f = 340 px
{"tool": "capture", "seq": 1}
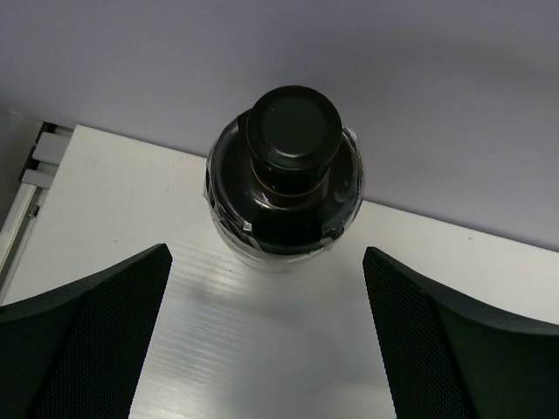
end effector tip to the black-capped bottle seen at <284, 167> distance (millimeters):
76
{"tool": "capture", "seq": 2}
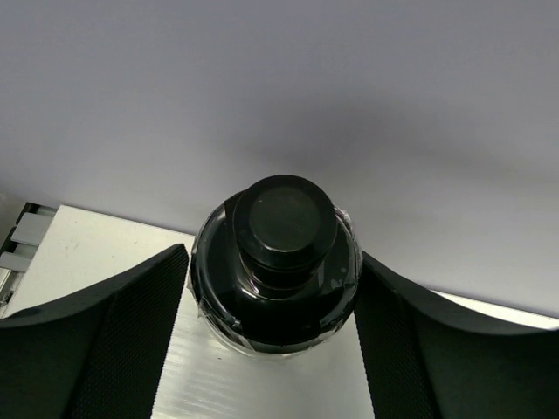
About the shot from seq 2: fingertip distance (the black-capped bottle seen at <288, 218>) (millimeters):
74
